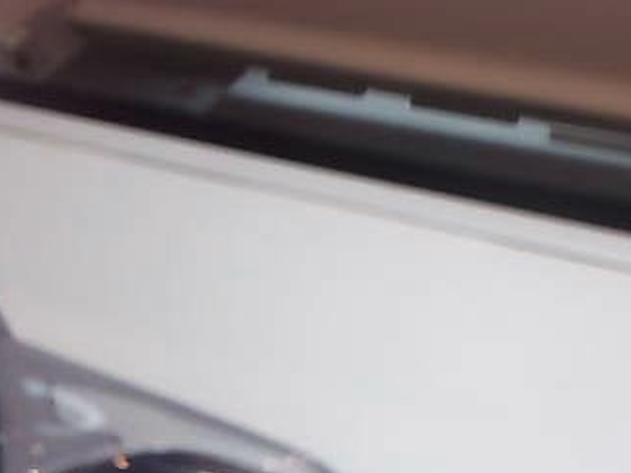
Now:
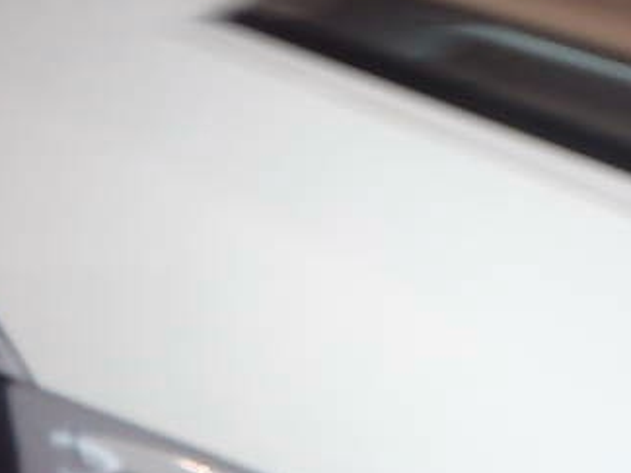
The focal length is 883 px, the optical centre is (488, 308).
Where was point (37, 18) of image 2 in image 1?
out of view
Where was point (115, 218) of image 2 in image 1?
out of view
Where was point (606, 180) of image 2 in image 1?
[429, 205]
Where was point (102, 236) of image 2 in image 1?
out of view
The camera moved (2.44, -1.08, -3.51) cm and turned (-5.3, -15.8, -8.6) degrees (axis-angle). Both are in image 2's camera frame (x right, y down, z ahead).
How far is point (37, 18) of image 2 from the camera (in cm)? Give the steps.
Same point in image 1: out of view, so can't triangulate
Depth by eye ≈ 45.4 cm
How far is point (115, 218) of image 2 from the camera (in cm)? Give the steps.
Same point in image 1: out of view, so can't triangulate
Depth by eye ≈ 33.5 cm
